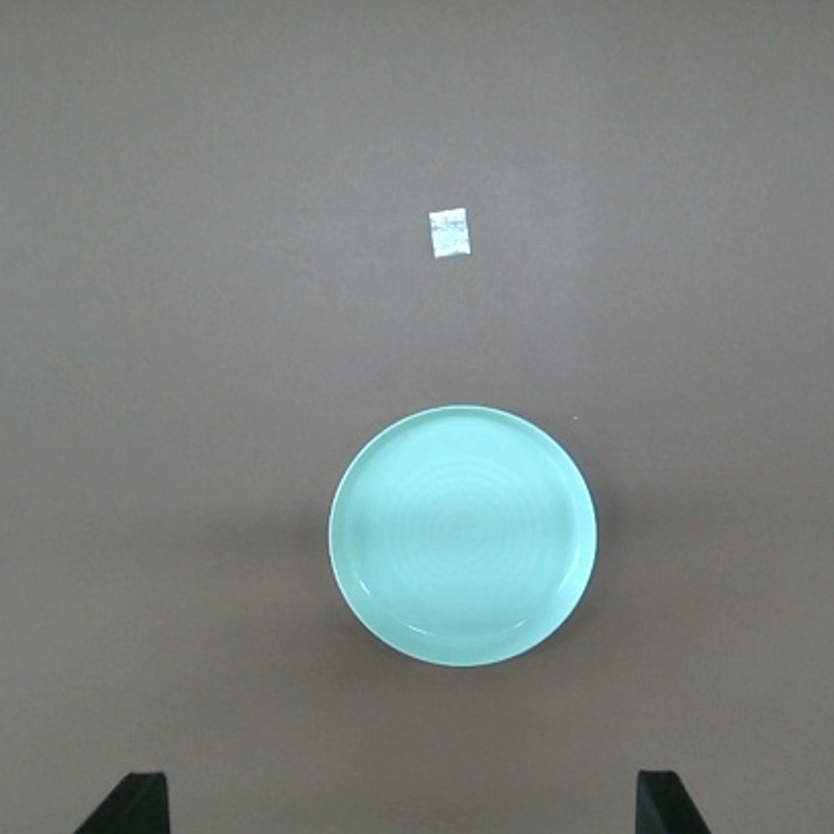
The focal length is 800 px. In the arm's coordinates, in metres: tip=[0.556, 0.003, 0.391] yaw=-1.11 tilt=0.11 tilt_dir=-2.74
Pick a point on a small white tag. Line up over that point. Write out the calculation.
Small white tag: pixel (450, 232)
Where the gripper would land: (442, 467)
Gap right in the image ~ 0.008 m
Gap up in the image ~ 0.158 m
Image right, in the arm's axes = (cos(yaw), sin(yaw)) = (cos(-1.11), sin(-1.11)) = (0.445, -0.896)
Image up, in the arm's axes = (-sin(yaw), cos(yaw)) = (0.896, 0.445)
Move = gap right * image right + gap up * image up = 0.008 * (0.445, -0.896) + 0.158 * (0.896, 0.445) = (0.145, 0.063) m
Target = tip + move = (0.556, 0.003) + (0.145, 0.063) = (0.701, 0.066) m
Distance to move = sqrt(0.145**2 + 0.063**2) = 0.158 m
Already lined up (within 0.02 m)? 0.158 >= 0.02, so no
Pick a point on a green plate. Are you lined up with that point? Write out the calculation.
Green plate: pixel (462, 524)
Where the gripper would land: (442, 467)
Gap right in the image ~ 0.013 m
Gap up in the image ~ -0.041 m
Image right, in the arm's axes = (cos(yaw), sin(yaw)) = (cos(-1.11), sin(-1.11)) = (0.445, -0.896)
Image up, in the arm's axes = (-sin(yaw), cos(yaw)) = (0.896, 0.445)
Move = gap right * image right + gap up * image up = 0.013 * (0.445, -0.896) + (-0.041) * (0.896, 0.445) = (-0.031, -0.030) m
Target = tip + move = (0.556, 0.003) + (-0.031, -0.030) = (0.525, -0.027) m
Distance to move = sqrt((-0.031)**2 + (-0.030)**2) = 0.043 m
Lined up (within 0.02 m)? 0.043 >= 0.02, so no
